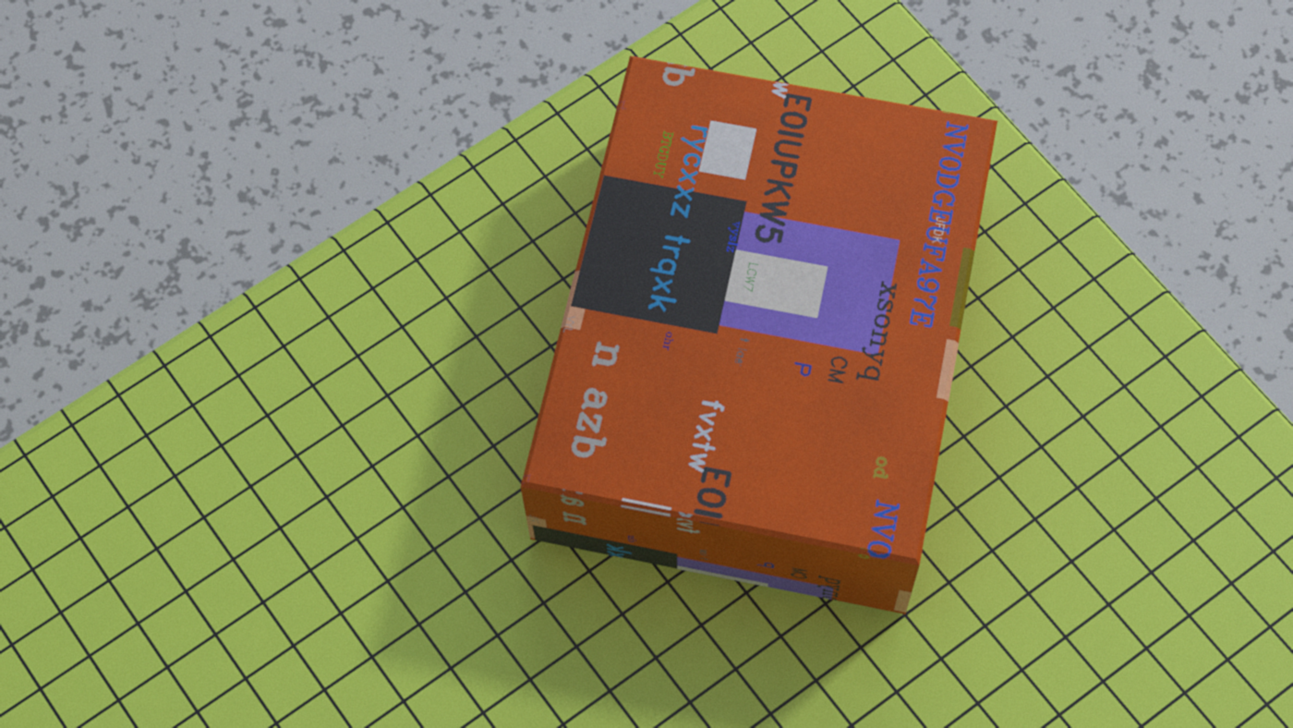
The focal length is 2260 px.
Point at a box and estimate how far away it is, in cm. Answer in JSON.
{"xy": [762, 334], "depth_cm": 38.2}
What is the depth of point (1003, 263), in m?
0.418
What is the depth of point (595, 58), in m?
1.233
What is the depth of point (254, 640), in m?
0.391
